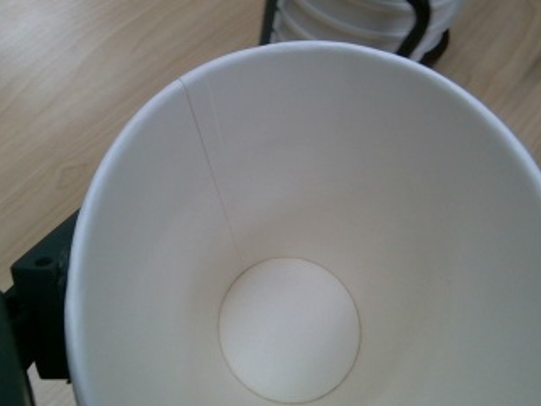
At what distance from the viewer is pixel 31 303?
6.2 cm

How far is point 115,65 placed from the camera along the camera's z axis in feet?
0.836

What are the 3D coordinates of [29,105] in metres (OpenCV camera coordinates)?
(-0.157, -0.063, 0.232)

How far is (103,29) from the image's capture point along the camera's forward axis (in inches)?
10.51

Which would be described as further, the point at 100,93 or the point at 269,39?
the point at 100,93

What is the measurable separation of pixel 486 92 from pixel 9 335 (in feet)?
1.111

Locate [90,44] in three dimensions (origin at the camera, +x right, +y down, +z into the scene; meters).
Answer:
(-0.130, -0.114, 0.259)

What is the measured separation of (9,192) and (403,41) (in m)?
0.221

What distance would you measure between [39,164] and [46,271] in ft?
0.620

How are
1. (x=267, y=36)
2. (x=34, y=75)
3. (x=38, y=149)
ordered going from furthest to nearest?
(x=34, y=75)
(x=38, y=149)
(x=267, y=36)

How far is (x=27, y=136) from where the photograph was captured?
22.2 cm

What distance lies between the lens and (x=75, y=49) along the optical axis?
0.256m

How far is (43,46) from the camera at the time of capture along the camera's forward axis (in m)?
0.252

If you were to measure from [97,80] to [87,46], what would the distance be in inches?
1.30

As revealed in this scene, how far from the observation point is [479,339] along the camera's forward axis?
75 mm

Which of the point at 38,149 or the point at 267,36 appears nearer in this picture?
the point at 267,36

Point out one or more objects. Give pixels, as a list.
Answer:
- empty cup (322, 254)

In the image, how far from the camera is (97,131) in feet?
0.759
